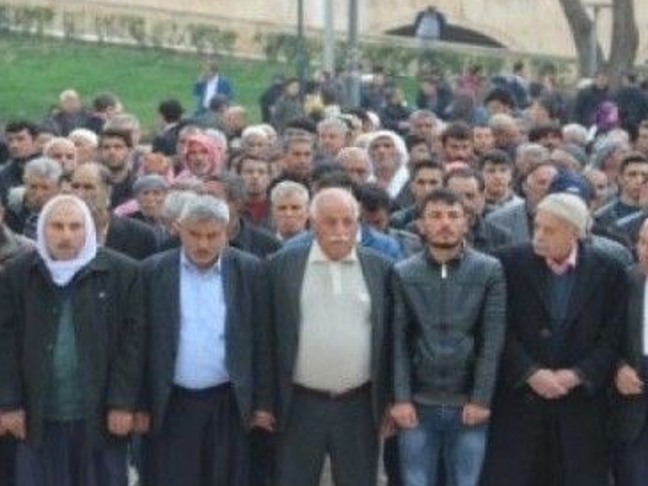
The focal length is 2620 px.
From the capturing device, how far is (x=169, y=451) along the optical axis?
36.4ft

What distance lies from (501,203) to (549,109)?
1217 cm

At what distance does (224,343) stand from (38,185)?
2950mm

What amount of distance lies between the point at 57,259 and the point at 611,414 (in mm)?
2441

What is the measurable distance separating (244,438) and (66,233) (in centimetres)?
119

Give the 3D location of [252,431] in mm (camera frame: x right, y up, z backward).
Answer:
(-306, -816, -11341)

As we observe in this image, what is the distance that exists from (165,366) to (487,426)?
1386mm

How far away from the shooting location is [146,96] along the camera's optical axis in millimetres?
40040

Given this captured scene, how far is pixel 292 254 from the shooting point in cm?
1105

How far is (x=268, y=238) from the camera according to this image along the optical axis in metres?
12.7

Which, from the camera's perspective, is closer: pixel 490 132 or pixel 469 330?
pixel 469 330

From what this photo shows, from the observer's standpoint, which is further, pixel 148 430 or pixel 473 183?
pixel 473 183

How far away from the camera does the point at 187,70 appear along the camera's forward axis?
4306cm

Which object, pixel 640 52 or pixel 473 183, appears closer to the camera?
pixel 473 183

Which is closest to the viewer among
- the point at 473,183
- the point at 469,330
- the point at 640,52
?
the point at 469,330

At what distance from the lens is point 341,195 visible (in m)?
11.0

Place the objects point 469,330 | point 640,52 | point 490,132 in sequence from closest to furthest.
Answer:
point 469,330 → point 490,132 → point 640,52

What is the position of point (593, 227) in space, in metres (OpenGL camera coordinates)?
(1.37, 0.08, -13.31)

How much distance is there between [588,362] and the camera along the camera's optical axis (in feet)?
36.0

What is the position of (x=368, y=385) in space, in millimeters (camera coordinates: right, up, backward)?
(187, -601, -11045)

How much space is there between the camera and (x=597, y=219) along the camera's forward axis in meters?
13.8

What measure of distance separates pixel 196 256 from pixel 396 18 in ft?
139

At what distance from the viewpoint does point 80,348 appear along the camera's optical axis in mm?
10915
